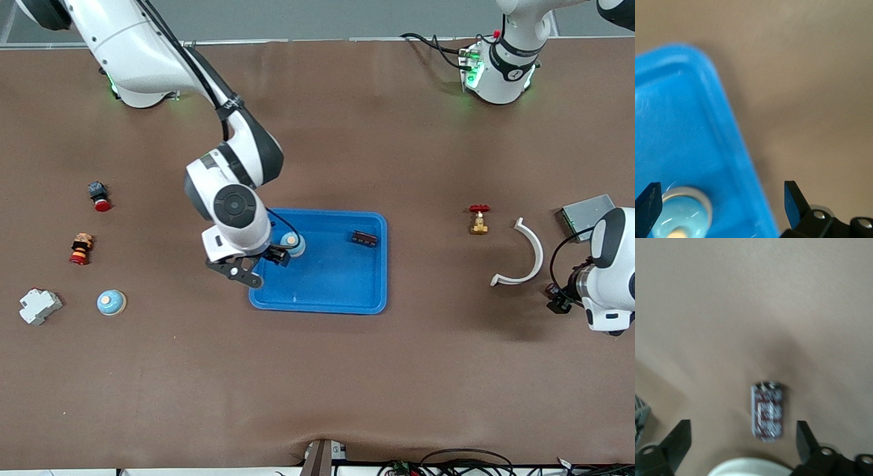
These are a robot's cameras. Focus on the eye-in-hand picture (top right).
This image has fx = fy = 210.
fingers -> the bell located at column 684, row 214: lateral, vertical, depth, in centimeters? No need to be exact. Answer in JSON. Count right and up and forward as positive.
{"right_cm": -4, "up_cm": -6, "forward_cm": 5}
